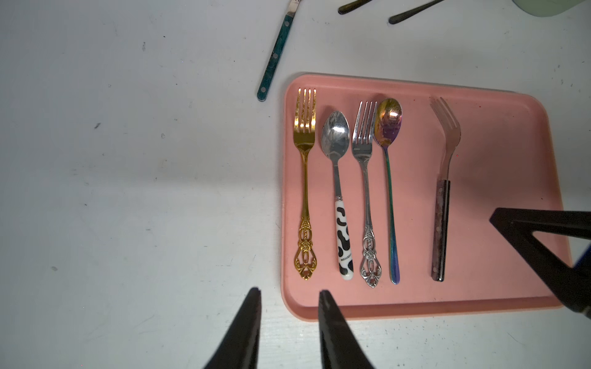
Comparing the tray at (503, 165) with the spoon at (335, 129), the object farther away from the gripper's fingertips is the tray.
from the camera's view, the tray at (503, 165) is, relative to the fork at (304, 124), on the right.
